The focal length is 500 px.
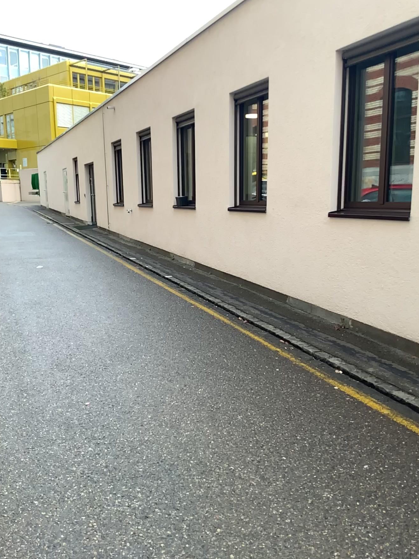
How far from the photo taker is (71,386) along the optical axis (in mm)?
3837

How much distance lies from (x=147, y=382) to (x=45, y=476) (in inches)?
55.7

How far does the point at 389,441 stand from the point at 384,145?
9.14ft

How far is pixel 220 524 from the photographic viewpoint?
233cm

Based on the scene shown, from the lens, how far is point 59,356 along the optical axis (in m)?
4.48

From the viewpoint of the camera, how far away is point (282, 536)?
89.5 inches

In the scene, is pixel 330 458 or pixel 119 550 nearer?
pixel 119 550

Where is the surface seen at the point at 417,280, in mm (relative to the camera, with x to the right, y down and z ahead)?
(1887, 8, 4549)

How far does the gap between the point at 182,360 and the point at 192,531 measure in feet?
7.59

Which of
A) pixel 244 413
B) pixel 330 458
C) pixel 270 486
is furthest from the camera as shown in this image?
pixel 244 413

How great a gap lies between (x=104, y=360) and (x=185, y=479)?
1.95 metres

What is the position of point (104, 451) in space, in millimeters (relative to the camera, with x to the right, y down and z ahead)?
(-610, 1001, 2940)

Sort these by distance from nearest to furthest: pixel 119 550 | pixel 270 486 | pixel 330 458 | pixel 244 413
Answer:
pixel 119 550, pixel 270 486, pixel 330 458, pixel 244 413

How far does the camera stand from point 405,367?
14.4 feet

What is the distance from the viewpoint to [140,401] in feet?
12.0

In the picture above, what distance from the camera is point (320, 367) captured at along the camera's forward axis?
4.48 m

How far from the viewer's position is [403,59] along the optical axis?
449cm

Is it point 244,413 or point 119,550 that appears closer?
point 119,550

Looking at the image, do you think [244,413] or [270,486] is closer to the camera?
[270,486]

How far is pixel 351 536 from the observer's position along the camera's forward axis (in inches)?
90.3

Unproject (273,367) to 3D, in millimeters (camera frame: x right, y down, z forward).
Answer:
(565, 787, 4467)

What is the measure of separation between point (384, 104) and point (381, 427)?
2974 millimetres

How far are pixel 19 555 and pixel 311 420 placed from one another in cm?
201
